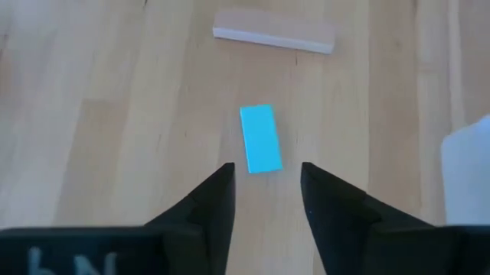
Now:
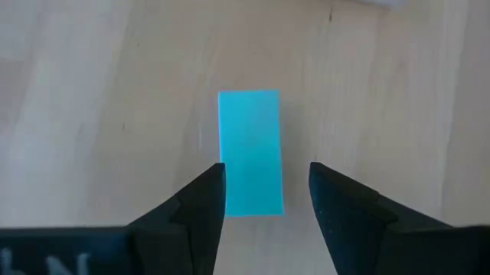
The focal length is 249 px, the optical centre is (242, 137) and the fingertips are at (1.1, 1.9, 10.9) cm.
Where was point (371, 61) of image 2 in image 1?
[322, 85]
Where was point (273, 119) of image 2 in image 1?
[272, 121]
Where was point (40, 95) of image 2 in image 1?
[134, 118]
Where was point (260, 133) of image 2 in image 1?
[266, 129]
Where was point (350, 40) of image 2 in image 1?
[309, 73]
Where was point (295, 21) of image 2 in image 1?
[277, 64]
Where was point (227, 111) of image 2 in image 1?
[247, 118]
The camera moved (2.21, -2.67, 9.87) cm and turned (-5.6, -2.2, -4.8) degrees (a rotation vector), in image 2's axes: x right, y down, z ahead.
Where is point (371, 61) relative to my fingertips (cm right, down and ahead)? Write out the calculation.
Match in image 1: (322, 85)
Lens distortion: small
With the camera's turn undone = (322, 85) rotated by (5.6, 2.2, 4.8) degrees = (340, 66)
Disparity in x = 340 - 371 = -31 px
Pixels from centre = 340 - 242 = 98 px
Depth = (focal length × move right - pixels from centre × move ahead) / disparity = (249 × 2.21 - 98 × 9.87) / (-31) = (550.29 - 967.26) / (-31) = -416.97 / (-31) = 13.5 cm
Right of the camera = (x - centre x) × depth / focal length = (371 - 242) × 13.5 / 249 = 7.0 cm
Down from the camera = (y - centre y) × depth / focal length = (61 - 137) × 13.5 / 249 = -4.1 cm
Offset = (right, down, depth) - fingertips = (7.0, -4.1, 13.5) - (1.1, 1.9, 10.9) = (5.9, -6.0, 2.6) cm
Between the fingers? no
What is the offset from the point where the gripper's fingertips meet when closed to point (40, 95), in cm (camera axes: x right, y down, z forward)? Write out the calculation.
Match in image 1: (134, 118)
Lens distortion: small
With the camera's turn undone = (134, 118) rotated by (5.6, 2.2, 4.8) degrees = (147, 85)
Disparity in x = 147 - 40 = 107 px
Pixels from centre = 147 - 242 = -95 px
Depth = (focal length × move right - pixels from centre × move ahead) / disparity = (249 × 2.21 - (-95) × 9.87) / 107 = (550.29 - (-937.65)) / 107 = 1487.94 / 107 = 13.9 cm
Right of the camera = (x - centre x) × depth / focal length = (40 - 242) × 13.9 / 249 = -11.3 cm
Down from the camera = (y - centre y) × depth / focal length = (95 - 137) × 13.9 / 249 = -2.3 cm
Offset = (right, down, depth) - fingertips = (-11.3, -2.3, 13.9) - (1.1, 1.9, 10.9) = (-12.4, -4.2, 3.0) cm
Between the fingers? no
